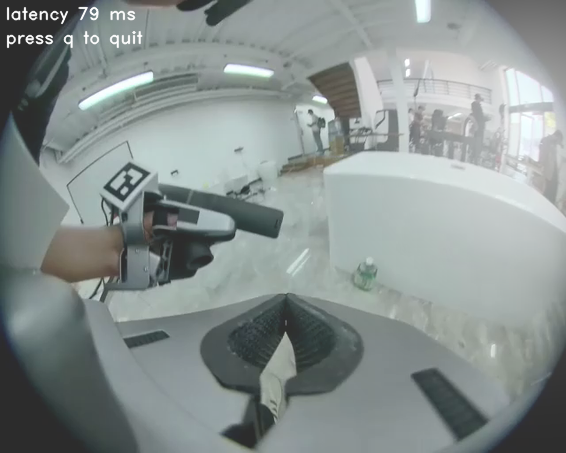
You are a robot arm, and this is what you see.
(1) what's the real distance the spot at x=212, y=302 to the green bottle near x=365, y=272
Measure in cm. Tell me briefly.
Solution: They're about 95.6 cm apart.
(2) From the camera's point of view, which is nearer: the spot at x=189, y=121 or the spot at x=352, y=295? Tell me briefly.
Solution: The spot at x=352, y=295, I think.
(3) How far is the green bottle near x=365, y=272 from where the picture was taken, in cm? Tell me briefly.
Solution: 56.5 cm from the camera.
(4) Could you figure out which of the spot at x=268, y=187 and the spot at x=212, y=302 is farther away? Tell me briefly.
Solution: The more distant is the spot at x=268, y=187.
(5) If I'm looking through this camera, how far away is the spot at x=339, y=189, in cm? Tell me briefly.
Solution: Its depth is about 54.5 cm.
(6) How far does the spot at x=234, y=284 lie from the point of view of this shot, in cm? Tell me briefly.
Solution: Close to 88.2 cm.
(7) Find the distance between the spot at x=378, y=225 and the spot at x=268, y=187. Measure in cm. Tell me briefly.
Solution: roughly 291.6 cm
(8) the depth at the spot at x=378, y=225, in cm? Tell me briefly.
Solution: I'd say 49.6 cm.
